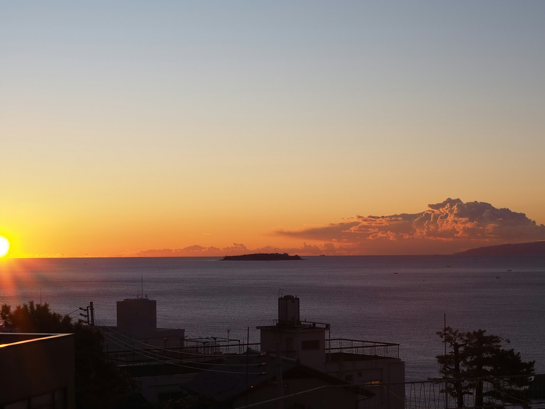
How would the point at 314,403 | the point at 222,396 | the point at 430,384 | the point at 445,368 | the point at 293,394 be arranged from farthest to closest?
the point at 430,384, the point at 445,368, the point at 222,396, the point at 314,403, the point at 293,394

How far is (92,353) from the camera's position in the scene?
41.4 m

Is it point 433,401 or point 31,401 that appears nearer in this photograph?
point 31,401

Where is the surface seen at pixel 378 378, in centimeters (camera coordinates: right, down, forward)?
(757, 1248, 5595)

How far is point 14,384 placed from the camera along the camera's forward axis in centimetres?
1418

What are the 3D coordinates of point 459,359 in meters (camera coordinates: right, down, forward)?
(14.42, 11.95, 60.22)

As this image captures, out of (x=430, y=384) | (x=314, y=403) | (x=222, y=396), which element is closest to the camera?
(x=314, y=403)

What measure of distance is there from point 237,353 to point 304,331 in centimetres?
2132

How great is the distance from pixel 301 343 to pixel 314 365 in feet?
6.58

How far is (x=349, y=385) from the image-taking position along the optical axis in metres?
37.8

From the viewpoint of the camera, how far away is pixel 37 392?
587 inches

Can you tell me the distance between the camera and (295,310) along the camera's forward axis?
181 ft

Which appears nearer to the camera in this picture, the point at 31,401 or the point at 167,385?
the point at 31,401

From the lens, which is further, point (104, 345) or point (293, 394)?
point (104, 345)

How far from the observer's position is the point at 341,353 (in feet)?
193

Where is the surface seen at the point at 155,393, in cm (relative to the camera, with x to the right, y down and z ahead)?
(-780, 1261, 5167)

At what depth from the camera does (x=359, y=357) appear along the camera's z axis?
58011 mm

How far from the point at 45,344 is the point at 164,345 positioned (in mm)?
58727

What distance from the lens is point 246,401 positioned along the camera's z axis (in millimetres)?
38680

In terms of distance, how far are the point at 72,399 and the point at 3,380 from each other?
9.19 ft

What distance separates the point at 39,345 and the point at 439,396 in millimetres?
58972

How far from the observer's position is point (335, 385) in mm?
19985

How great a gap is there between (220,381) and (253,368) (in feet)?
27.9
